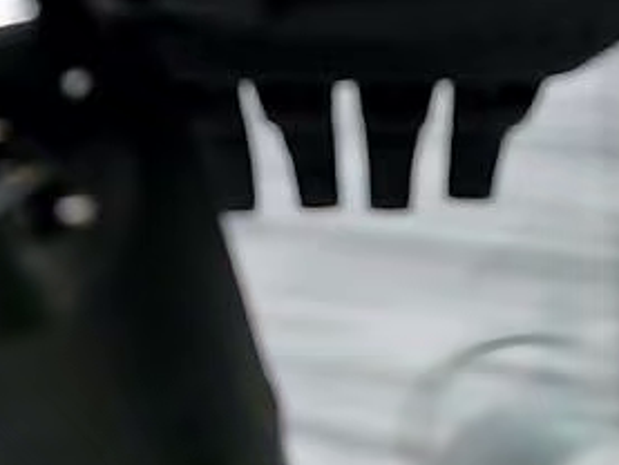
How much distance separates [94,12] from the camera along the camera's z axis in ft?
0.20

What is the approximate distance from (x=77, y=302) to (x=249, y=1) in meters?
0.03

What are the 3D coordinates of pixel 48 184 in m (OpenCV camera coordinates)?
(-0.024, -0.004, 0.065)

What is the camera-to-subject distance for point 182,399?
76 mm

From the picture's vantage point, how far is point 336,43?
0.06 m

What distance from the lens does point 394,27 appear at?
0.06m

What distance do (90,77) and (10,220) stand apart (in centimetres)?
1.6

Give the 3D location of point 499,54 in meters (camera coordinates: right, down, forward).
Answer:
(0.019, -0.018, 0.066)

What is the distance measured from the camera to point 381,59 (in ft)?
0.22

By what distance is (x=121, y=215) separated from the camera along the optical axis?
0.07 m

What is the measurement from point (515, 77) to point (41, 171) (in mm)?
50

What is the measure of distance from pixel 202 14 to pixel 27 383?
39mm

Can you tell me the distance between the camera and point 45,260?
0.06m

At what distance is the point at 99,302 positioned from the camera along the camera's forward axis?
6.8cm

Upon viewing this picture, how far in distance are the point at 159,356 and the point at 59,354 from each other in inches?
0.40

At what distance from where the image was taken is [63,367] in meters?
0.07

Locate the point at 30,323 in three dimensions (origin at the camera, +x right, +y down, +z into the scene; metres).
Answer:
(-0.025, 0.008, 0.065)
